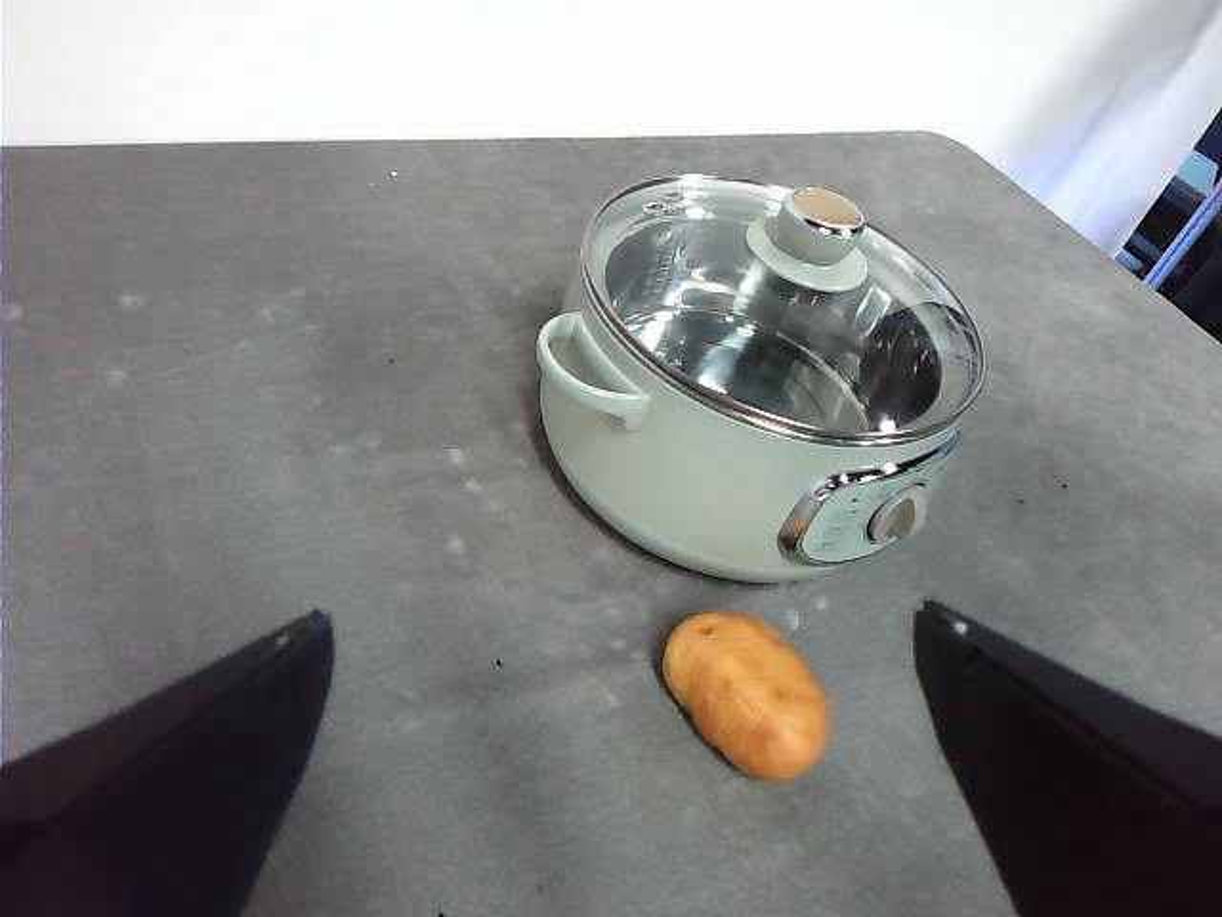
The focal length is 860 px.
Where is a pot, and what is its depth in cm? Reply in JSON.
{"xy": [760, 373], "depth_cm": 59.8}
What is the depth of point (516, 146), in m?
0.829
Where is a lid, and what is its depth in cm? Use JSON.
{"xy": [711, 262], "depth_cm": 56.8}
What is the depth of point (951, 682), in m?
0.119
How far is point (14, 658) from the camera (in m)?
0.389
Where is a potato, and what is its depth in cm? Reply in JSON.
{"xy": [753, 698], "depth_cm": 41.2}
